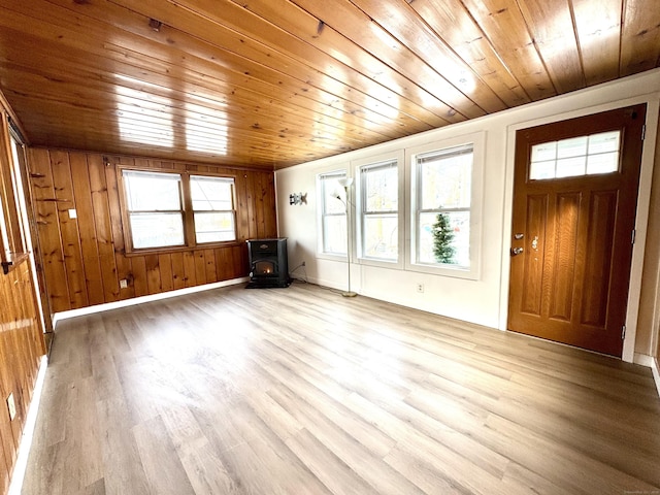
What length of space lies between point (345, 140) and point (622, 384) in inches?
137

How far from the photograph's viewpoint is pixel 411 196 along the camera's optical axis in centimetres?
356

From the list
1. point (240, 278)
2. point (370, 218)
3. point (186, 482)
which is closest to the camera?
point (186, 482)

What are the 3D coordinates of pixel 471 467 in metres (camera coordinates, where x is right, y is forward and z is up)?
(0.70, 1.37, -1.09)

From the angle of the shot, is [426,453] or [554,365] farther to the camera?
[554,365]

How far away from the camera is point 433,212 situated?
3463 millimetres

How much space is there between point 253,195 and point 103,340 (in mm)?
3395

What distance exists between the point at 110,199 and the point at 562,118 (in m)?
5.43

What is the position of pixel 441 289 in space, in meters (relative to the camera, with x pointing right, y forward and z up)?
(1.37, 3.37, -0.51)

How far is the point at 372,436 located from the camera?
1576 mm

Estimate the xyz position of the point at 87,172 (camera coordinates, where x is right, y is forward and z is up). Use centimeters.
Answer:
(-331, 375, 102)

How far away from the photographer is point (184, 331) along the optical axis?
3146mm

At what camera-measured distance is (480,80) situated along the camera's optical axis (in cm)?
205

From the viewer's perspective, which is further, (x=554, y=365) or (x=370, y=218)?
(x=370, y=218)

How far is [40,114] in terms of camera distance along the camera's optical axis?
2.47 m

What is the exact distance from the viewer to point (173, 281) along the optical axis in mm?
4617

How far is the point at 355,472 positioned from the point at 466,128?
10.5ft

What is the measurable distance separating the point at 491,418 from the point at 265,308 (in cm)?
290

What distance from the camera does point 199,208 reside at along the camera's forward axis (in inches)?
191

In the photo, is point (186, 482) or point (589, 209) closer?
point (186, 482)

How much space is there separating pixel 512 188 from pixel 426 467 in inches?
100.0

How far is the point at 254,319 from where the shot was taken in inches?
137

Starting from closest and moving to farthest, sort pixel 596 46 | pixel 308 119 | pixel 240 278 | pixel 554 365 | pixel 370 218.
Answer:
pixel 596 46 → pixel 554 365 → pixel 308 119 → pixel 370 218 → pixel 240 278
